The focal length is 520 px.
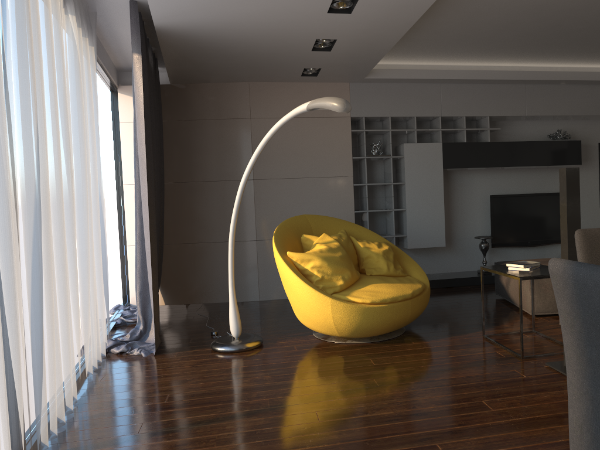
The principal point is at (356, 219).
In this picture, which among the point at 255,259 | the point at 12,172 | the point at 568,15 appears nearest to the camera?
the point at 12,172

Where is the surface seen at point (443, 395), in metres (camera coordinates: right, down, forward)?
(0.49, 0.99, 2.91)

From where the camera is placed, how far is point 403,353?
3723 millimetres

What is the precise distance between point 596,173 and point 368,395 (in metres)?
5.64

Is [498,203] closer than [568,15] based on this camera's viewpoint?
No

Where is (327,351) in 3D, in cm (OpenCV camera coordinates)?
(-22, 98, 385)

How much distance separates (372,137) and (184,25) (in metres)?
3.03

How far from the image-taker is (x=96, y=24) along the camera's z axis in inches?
161

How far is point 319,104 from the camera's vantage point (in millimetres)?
3220

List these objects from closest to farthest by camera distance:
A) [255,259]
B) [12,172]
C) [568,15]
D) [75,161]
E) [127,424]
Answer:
[12,172] < [127,424] < [75,161] < [568,15] < [255,259]

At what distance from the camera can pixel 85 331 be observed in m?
3.35

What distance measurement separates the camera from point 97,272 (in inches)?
151

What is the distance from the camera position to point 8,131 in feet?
7.03

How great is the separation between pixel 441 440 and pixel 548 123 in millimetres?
5670

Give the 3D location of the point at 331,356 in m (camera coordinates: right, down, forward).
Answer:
(-0.18, 0.99, 3.72)

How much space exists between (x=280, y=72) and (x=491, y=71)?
2556mm

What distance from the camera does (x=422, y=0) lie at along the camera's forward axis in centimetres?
361

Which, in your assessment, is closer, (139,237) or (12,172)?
(12,172)

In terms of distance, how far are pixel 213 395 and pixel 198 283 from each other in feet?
9.92

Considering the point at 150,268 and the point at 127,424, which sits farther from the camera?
the point at 150,268

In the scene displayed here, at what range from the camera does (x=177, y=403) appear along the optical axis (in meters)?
2.95

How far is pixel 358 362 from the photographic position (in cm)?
355

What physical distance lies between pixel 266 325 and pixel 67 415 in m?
2.05
